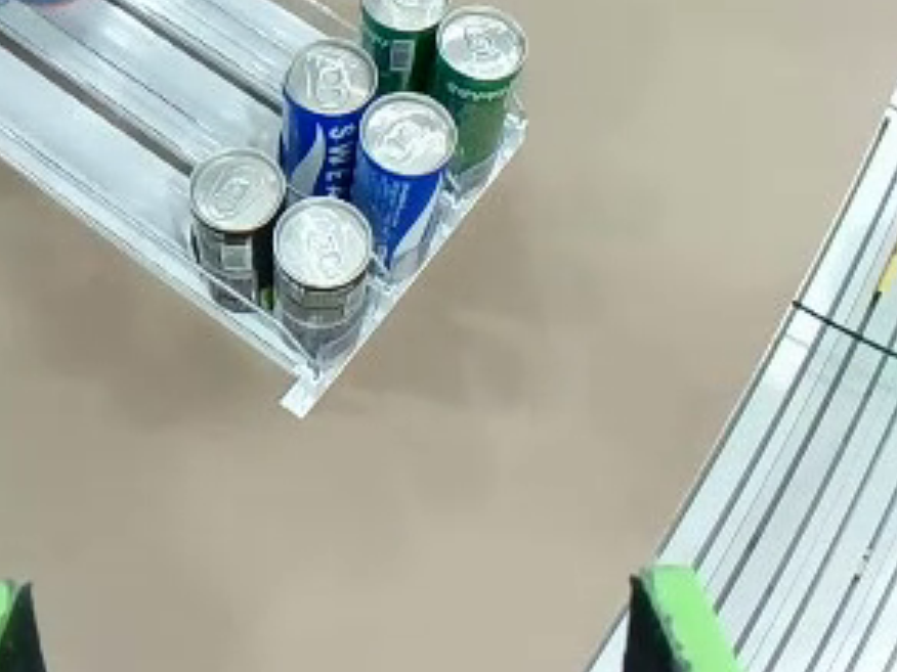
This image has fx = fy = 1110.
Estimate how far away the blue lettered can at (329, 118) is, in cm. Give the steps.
Physical size ≈ 4.1 cm
Opposite edges: (285, 115), (358, 120)
Apparent size = √((358 − 285)² + (120 − 115)²) = 73 px
Depth = focal length × physical size ÷ apparent size = 1110 × 4.1 ÷ 73 = 62.3 cm
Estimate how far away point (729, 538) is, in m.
0.77
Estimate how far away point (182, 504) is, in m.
0.63
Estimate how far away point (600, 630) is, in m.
0.61
